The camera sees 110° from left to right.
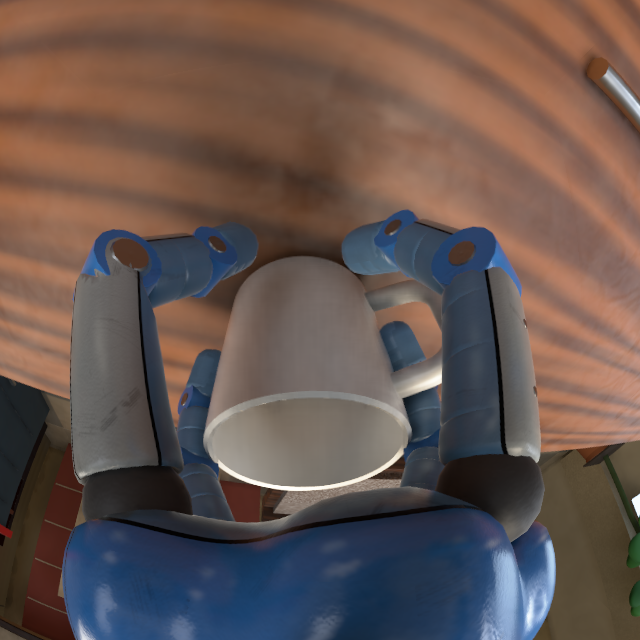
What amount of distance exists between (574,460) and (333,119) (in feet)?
11.20

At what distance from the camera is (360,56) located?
108 millimetres

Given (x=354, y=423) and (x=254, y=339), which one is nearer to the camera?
(x=254, y=339)

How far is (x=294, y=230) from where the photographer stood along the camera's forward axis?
162 millimetres

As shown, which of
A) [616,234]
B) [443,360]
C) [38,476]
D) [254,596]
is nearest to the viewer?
[254,596]

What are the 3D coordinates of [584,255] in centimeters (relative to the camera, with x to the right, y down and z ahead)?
(18.1, -4.4, 17.5)

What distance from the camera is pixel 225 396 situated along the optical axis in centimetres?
11.0

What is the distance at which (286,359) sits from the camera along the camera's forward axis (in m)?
0.11

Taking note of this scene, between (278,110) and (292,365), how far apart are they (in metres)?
0.11

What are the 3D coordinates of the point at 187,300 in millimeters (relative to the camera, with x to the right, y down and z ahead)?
(-78, -11, 186)

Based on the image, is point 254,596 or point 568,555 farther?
point 568,555

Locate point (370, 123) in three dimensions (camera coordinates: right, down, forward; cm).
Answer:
(2.2, -8.7, 12.8)

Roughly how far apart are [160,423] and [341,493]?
3.910 feet

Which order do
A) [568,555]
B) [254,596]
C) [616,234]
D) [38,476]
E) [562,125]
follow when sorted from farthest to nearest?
[568,555] > [38,476] > [616,234] > [562,125] > [254,596]

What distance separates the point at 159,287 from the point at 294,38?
0.378ft

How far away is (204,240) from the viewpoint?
0.09 meters

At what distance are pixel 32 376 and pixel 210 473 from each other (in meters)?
0.25

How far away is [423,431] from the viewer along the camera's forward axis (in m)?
0.12

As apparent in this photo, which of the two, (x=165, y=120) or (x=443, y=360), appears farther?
(x=165, y=120)

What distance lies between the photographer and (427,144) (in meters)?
0.14

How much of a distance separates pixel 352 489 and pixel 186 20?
1209 millimetres

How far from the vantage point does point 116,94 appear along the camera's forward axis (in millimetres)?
107

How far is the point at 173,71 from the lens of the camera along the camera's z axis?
106 mm
